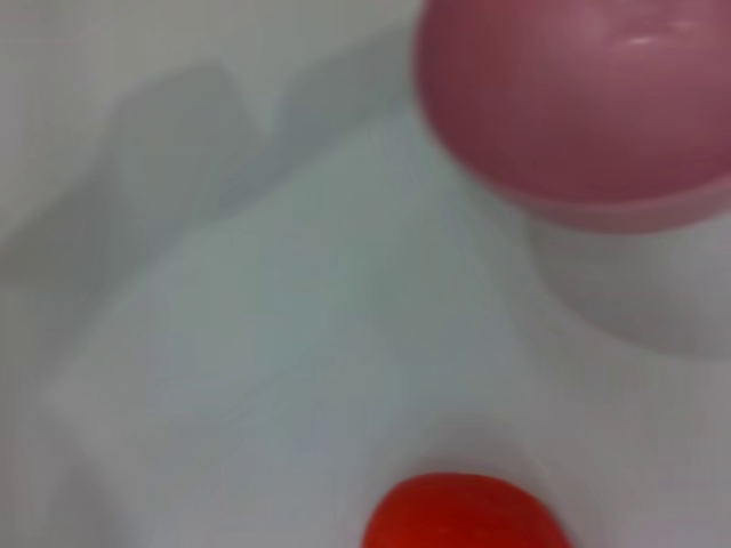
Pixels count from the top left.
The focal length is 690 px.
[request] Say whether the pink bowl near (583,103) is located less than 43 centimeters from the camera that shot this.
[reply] yes
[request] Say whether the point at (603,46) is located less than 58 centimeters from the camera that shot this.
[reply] yes
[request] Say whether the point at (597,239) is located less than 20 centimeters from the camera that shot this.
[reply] no
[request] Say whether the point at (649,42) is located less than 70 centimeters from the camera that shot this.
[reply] yes
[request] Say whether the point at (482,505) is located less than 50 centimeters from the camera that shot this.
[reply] yes
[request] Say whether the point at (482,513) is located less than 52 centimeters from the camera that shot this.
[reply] yes
